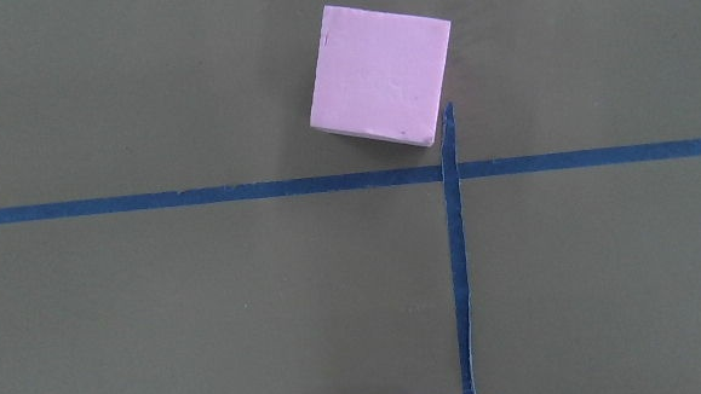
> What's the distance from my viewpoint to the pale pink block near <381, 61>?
27.0 centimetres
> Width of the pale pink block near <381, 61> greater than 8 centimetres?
no
